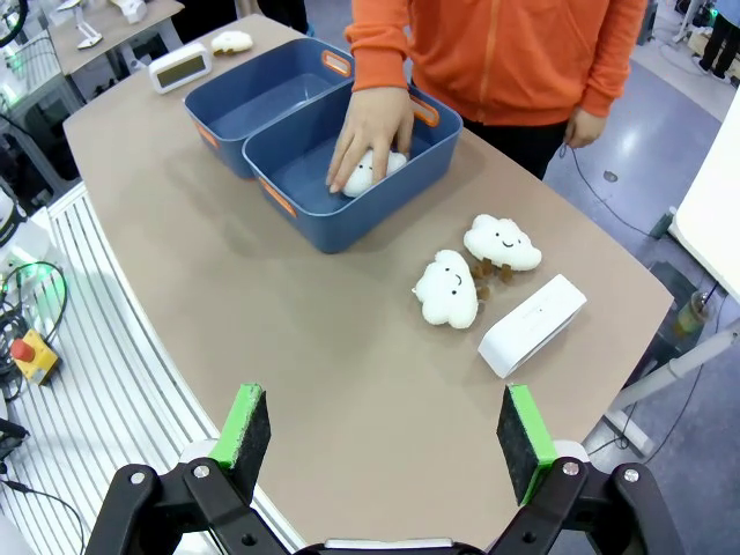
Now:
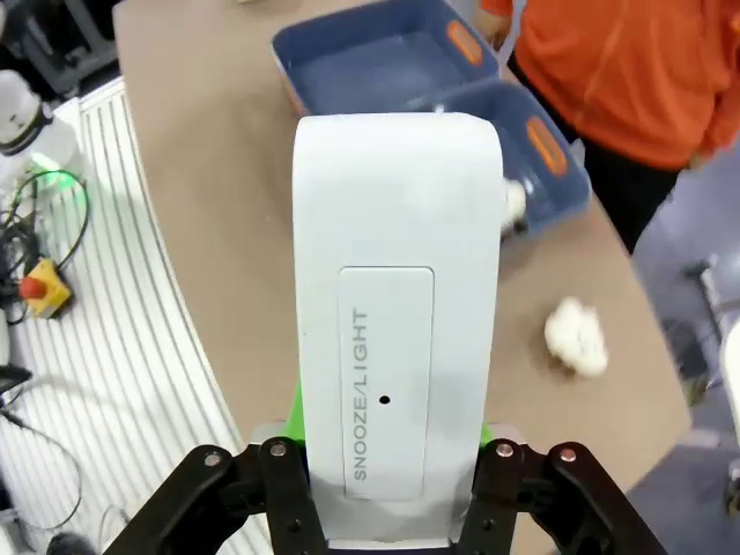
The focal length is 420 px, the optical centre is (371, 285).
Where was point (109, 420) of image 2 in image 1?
[102, 464]
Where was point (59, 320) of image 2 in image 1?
[50, 386]
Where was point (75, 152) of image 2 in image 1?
[50, 246]
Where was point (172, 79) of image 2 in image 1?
[118, 158]
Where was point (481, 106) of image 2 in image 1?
hidden
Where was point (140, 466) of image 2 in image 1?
hidden
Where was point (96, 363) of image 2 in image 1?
[86, 414]
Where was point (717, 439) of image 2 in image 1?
[729, 338]
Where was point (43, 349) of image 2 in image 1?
[39, 415]
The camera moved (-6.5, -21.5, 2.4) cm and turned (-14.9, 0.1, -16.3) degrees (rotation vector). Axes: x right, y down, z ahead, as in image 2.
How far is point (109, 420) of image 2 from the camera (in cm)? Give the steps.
Same point in image 1: (102, 464)
Lens distortion: too large to triangulate
Depth ≈ 58.2 cm
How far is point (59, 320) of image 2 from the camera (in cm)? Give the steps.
Same point in image 1: (50, 386)
Lens distortion: too large to triangulate
Depth ≈ 61.0 cm
